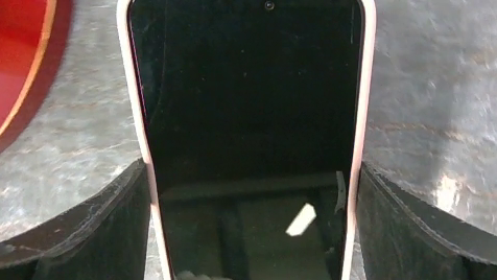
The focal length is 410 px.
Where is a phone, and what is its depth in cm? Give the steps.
Location: (249, 146)
Edge pixels: (140, 149), (362, 149)
Size in the image = 362 − 140 = 222 px
Real size ≈ 7.4 cm
Depth = focal length × real size / size in the image = 410 × 7.4 / 222 = 13.7 cm
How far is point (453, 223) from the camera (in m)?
0.091
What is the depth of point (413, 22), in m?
0.220
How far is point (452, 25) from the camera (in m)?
0.213
